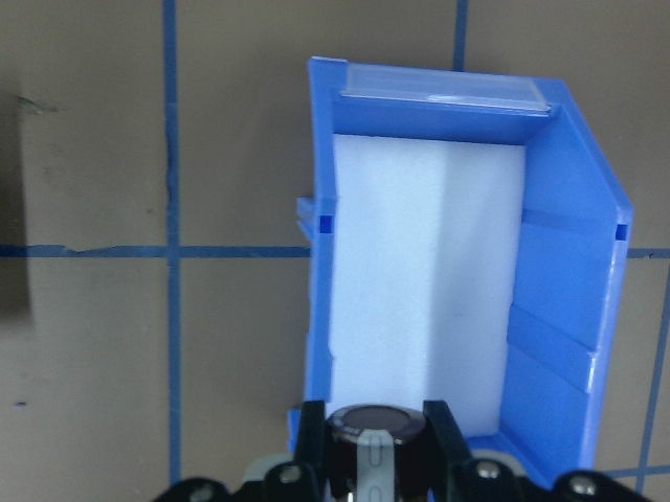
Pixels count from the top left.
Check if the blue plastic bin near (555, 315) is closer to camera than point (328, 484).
No.
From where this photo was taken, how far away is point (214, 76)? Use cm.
38.1 centimeters.
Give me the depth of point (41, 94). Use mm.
364 millimeters.
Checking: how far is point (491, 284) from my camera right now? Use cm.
44.1 centimeters.
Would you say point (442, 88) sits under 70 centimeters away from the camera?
Yes.
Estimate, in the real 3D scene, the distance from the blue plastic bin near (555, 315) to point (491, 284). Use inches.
2.6 inches.
